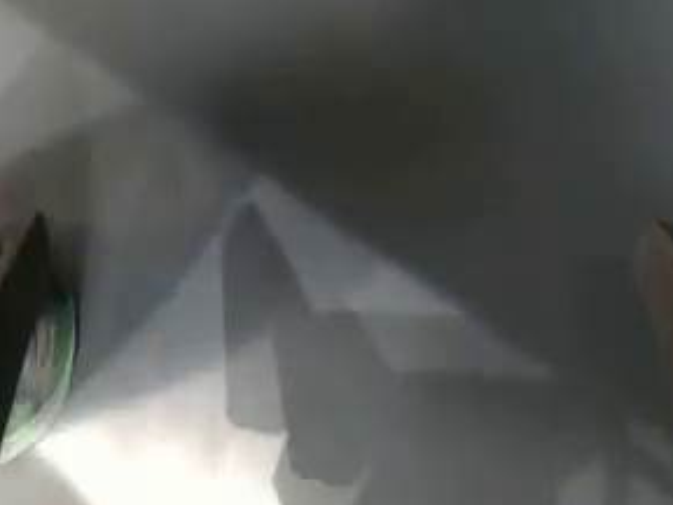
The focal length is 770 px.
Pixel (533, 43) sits 21.9 cm from the camera.
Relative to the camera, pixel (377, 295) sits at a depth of 21.5 cm.
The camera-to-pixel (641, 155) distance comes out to 21.4 cm.
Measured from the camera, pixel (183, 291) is 21.9 cm away.
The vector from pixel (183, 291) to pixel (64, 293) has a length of 3.5 cm.
